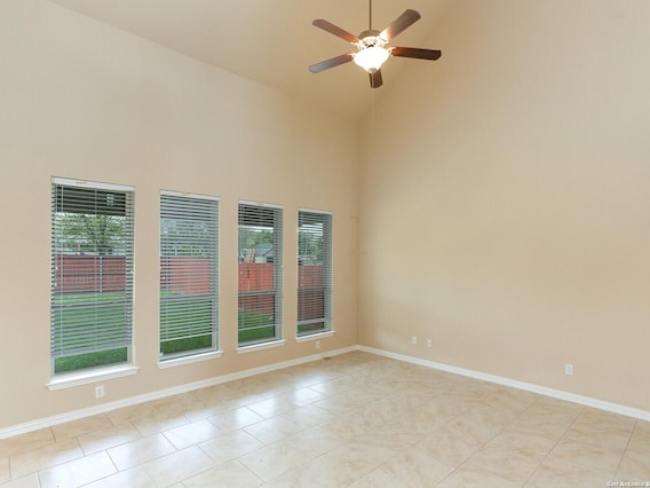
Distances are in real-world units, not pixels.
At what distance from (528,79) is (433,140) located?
1.41 m

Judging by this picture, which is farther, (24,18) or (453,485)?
(24,18)

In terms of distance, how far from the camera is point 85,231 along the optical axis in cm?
407

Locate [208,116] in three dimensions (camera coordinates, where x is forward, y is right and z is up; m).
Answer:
(4.83, -1.45, 1.59)

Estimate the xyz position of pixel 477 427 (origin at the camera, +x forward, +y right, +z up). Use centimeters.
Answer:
(358, 146, -175)

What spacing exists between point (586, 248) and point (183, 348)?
485 cm

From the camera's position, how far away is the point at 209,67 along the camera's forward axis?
4835 mm

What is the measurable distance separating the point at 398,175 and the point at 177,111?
328 centimetres

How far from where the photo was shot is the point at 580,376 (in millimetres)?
4150

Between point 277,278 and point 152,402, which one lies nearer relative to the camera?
point 152,402

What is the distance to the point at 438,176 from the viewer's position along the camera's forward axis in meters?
5.50

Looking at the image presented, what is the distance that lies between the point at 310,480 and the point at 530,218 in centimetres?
377

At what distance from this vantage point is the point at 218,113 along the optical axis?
16.1 feet

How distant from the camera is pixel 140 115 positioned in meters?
4.32

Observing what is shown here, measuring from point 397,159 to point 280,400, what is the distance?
391 centimetres

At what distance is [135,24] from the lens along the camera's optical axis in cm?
415

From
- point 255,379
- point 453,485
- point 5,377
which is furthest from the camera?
point 255,379

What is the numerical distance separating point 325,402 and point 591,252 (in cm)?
337

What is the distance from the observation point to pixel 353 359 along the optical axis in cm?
599

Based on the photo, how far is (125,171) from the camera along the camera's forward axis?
13.8 feet

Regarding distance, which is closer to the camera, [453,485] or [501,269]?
[453,485]

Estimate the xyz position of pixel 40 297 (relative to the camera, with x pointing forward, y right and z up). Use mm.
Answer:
(3738, -2698, -506)

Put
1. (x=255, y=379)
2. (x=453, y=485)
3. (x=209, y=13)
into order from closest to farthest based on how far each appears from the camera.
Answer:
(x=453, y=485) → (x=209, y=13) → (x=255, y=379)
